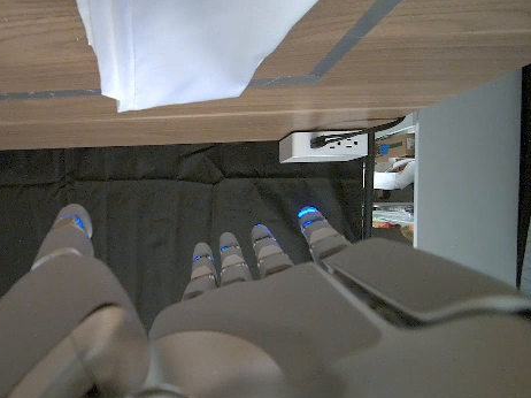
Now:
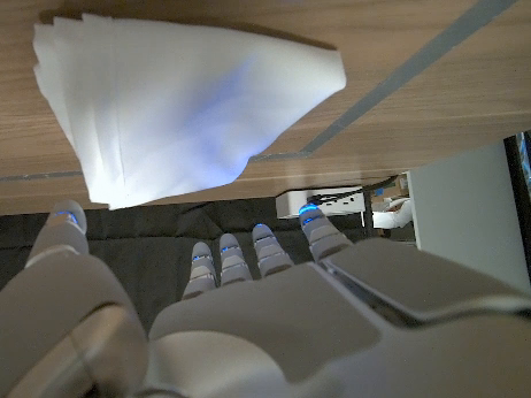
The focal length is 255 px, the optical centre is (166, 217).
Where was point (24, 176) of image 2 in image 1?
[30, 94]
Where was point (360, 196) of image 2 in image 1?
[364, 139]
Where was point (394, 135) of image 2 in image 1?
[408, 56]
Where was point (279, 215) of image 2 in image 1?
[282, 159]
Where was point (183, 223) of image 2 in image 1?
[185, 167]
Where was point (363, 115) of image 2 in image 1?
[379, 24]
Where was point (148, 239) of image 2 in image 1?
[150, 182]
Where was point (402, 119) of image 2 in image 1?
[418, 32]
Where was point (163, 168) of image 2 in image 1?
[174, 63]
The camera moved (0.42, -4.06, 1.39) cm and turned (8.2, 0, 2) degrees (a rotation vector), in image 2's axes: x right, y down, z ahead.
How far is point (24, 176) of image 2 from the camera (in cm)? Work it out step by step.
Same point in image 1: (30, 94)
Lens distortion: small, but non-square pixels can throw off triangulation
Estimated depth ~ 31.4 cm
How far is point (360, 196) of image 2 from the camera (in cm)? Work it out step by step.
Same point in image 1: (364, 139)
Lens distortion: small, but non-square pixels can throw off triangulation
Estimated depth ~ 48.3 cm
